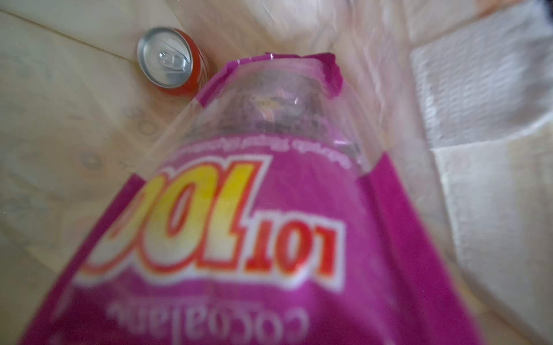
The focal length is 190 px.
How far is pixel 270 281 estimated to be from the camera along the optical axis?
59 millimetres

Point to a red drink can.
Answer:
[176, 63]

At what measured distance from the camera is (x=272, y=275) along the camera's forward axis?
0.060 metres
